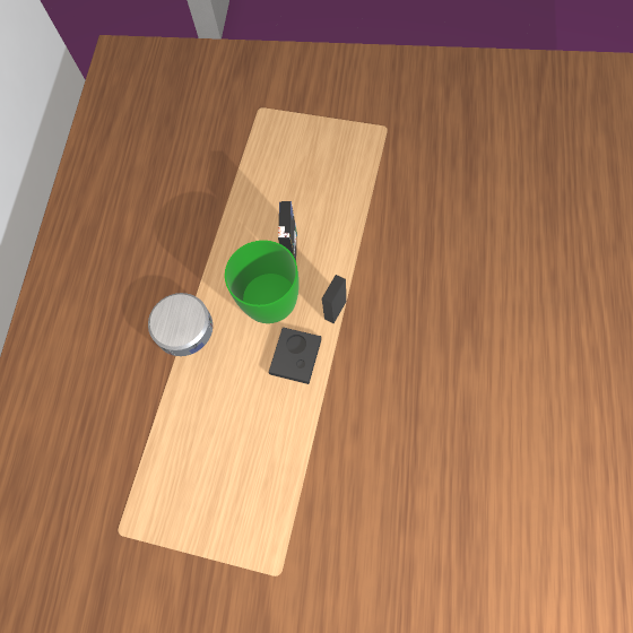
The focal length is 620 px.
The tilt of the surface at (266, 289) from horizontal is 0°.
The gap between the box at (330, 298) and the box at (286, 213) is 78 mm.
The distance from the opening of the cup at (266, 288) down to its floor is 82 mm.
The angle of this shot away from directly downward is 22°.
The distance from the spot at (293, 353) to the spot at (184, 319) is 156 mm.
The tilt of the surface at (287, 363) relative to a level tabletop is 0°.
